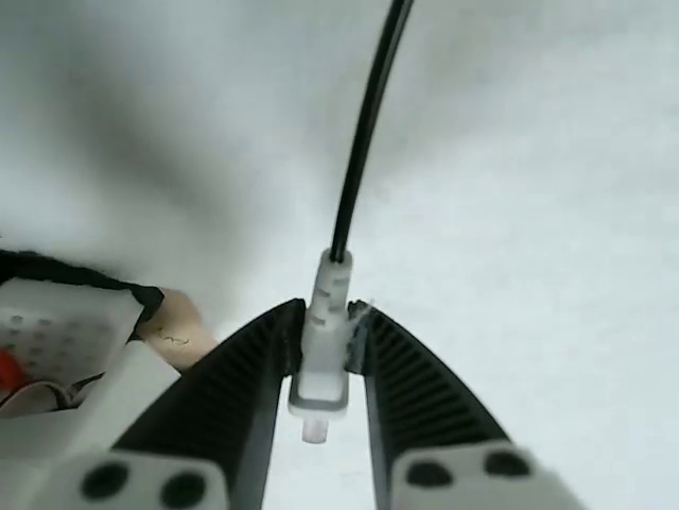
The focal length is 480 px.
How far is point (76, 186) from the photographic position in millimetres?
154

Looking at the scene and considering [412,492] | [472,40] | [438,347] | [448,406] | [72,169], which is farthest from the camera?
[438,347]

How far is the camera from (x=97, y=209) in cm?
15.7

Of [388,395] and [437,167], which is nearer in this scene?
[388,395]

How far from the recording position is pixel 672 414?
0.17 meters

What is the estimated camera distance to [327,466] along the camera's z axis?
0.21m

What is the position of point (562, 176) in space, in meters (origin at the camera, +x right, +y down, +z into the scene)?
(0.063, -0.020, 0.134)

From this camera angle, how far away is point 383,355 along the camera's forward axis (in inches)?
4.37

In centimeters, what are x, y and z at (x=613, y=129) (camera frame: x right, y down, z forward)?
(7.3, -3.1, 12.6)

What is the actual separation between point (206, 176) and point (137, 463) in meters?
0.09

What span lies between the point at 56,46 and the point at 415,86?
9.7 centimetres

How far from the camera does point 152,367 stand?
0.582 feet

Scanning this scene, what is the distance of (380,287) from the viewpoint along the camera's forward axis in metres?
0.16

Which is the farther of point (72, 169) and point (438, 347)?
point (438, 347)

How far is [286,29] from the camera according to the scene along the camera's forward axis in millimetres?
123

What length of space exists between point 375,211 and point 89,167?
89 mm

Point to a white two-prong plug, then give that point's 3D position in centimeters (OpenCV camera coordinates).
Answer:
(318,394), at (-0.4, 3.7, 12.3)

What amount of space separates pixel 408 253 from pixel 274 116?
0.193ft
